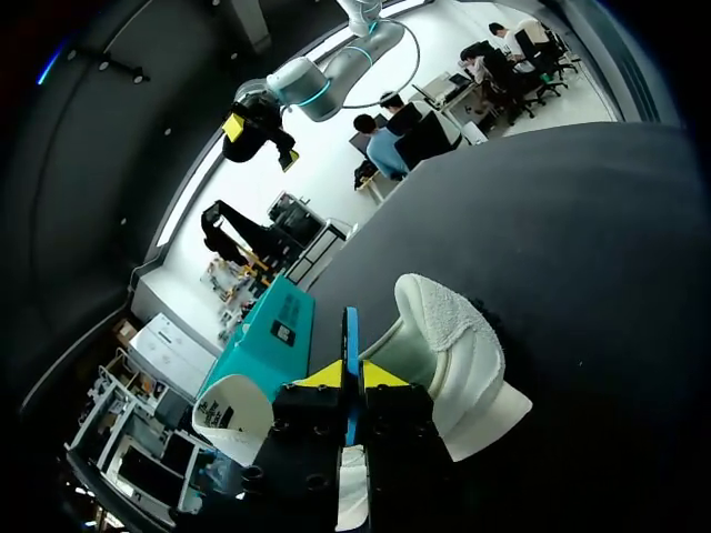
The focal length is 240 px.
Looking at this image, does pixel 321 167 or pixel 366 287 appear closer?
pixel 366 287

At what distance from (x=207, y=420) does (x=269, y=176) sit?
3.17 m

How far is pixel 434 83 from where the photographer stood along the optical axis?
247.1cm

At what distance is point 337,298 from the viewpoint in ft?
1.85

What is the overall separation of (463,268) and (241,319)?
129.63 inches

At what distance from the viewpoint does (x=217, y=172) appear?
2687 mm

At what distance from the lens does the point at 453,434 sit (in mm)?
99

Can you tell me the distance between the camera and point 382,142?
67.45 inches

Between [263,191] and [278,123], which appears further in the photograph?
[263,191]

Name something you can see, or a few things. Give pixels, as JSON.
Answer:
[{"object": "thin blue insole", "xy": [350, 345]}]

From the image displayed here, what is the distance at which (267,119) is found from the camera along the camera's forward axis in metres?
0.31

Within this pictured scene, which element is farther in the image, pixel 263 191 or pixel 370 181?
pixel 263 191

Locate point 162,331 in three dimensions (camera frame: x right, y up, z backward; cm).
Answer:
(-252.1, -78.3, -226.8)

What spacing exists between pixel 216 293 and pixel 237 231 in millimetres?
1529

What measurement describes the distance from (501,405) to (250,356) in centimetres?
36.1

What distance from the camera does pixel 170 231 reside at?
2558 mm

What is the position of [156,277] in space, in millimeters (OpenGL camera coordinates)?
(-3097, -76, -2716)

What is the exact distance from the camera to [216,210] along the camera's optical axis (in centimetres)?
206.4
